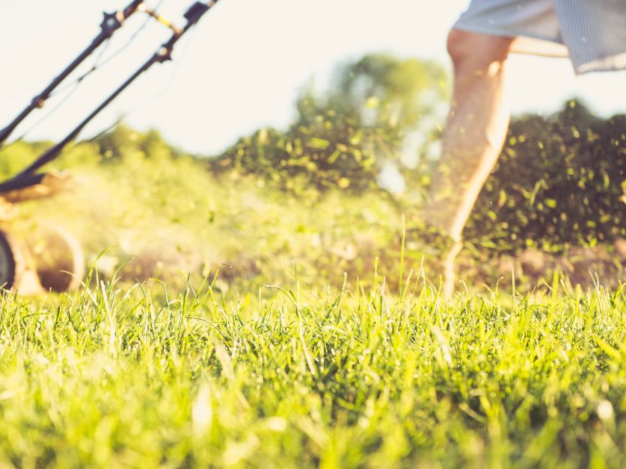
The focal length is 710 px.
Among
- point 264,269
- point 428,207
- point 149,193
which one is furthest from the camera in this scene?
point 149,193

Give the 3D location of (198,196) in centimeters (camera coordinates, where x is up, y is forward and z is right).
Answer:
(22, 394, -64)

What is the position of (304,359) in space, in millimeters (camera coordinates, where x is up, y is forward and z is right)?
(-232, 1316, -16)

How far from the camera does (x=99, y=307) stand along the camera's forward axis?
61.0 inches

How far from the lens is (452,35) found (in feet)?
8.71

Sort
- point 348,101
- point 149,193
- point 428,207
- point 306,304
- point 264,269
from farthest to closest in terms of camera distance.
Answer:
point 348,101, point 149,193, point 264,269, point 428,207, point 306,304

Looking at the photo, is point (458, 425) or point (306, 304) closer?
point (458, 425)

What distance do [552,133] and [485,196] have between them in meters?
1.16

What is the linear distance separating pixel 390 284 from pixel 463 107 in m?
0.80

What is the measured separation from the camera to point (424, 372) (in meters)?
1.22

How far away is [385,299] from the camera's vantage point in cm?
154

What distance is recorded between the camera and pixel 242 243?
3573 mm

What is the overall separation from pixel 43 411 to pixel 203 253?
294cm

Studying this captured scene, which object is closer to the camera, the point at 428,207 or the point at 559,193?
the point at 428,207

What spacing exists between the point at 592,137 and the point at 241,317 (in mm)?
2856

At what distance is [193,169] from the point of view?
5.99m

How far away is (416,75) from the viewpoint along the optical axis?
19974 millimetres

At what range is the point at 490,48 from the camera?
260 cm

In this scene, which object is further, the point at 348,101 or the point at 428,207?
the point at 348,101

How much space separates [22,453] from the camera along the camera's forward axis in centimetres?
86

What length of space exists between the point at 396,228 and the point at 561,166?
1532 mm

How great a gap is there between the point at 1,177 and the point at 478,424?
10008 mm

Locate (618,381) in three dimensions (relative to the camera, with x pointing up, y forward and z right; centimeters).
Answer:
(-23, 114, 48)
